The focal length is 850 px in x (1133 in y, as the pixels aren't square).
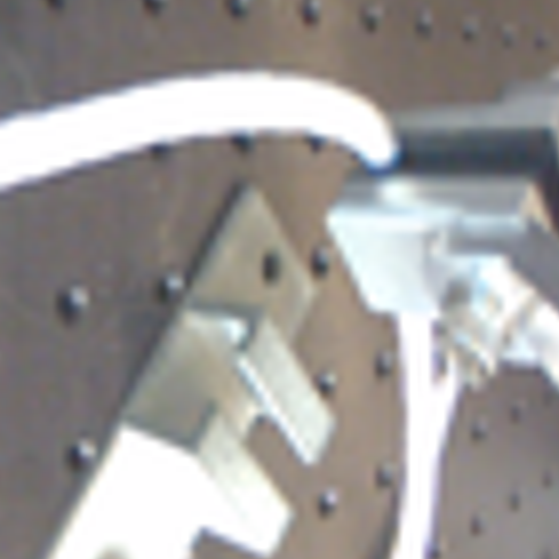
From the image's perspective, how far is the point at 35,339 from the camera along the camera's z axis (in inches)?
6.23

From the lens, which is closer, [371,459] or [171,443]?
[171,443]

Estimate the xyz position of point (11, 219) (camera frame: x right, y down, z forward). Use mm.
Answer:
(-50, -8, 154)

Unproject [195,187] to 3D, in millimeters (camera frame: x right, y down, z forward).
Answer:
(-18, -15, 184)

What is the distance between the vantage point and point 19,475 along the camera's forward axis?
157 mm

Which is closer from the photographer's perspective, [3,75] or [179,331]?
[3,75]

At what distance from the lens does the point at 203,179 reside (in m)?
0.185

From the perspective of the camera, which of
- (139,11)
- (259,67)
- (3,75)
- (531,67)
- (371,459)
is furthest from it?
(531,67)

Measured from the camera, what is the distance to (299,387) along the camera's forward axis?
17.0 centimetres

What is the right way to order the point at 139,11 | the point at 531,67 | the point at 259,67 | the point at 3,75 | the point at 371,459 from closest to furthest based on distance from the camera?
1. the point at 3,75
2. the point at 139,11
3. the point at 259,67
4. the point at 371,459
5. the point at 531,67

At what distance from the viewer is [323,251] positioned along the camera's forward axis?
21.3 cm

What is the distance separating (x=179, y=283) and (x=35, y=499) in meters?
0.047

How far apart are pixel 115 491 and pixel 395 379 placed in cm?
9.3

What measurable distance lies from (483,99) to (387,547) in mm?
107

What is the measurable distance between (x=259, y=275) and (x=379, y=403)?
0.054 metres

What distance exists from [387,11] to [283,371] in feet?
0.312

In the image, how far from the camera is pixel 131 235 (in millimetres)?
173

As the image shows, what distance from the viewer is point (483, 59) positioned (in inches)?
10.23

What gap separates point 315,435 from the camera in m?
0.174

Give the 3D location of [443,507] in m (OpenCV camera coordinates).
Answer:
(0.050, 0.052, 0.253)

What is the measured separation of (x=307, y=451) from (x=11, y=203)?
0.070 meters

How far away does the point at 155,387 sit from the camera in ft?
0.570
